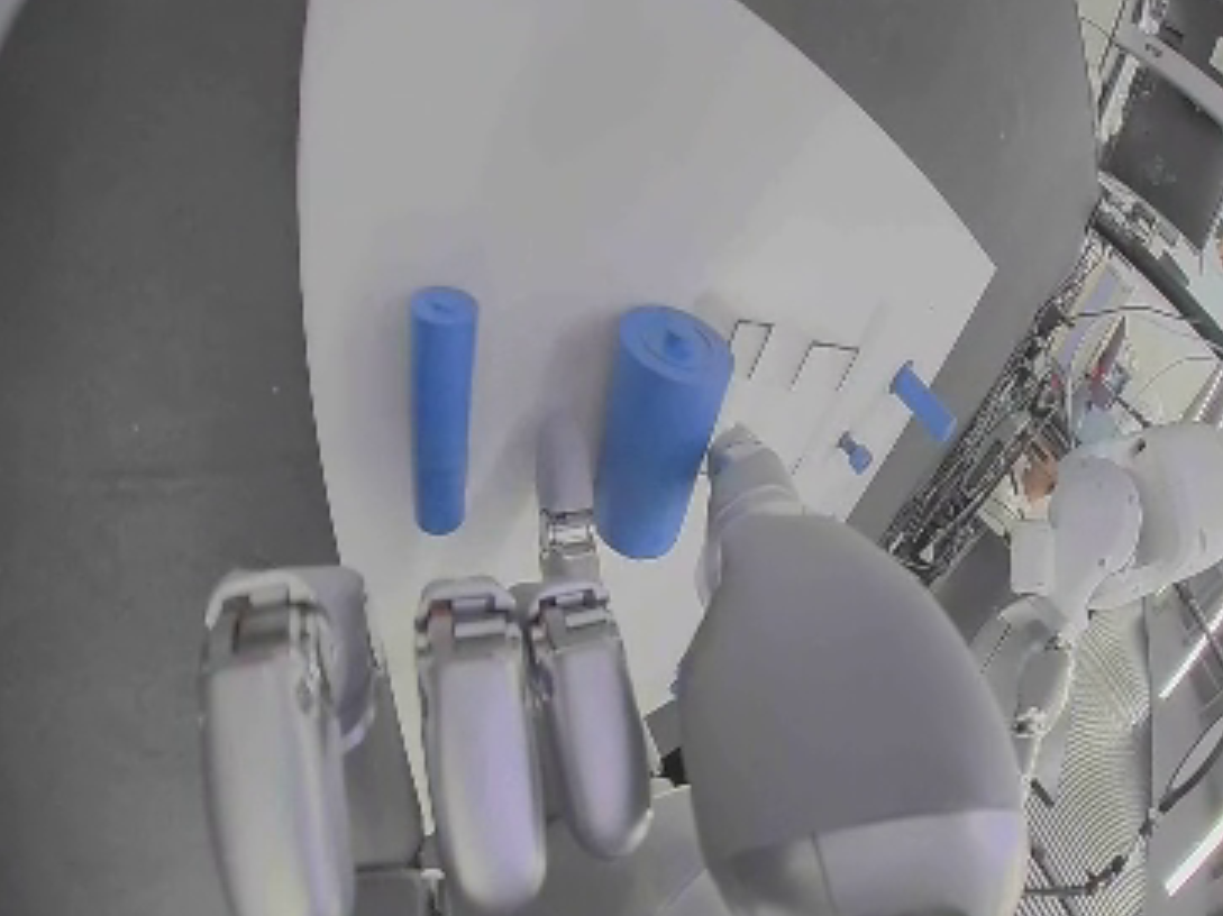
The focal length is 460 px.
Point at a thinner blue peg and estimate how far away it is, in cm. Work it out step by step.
Location: (439, 405)
Edges: (444, 287), (444, 533)
Span in pixels = 533 − 287 = 246 px
Real span ≈ 5.1 cm
Distance = focal length × real span ÷ span in pixels = 460 × 5.1 ÷ 246 = 9.5 cm
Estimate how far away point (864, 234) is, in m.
0.164
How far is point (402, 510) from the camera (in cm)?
11.6
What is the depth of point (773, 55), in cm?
9.6
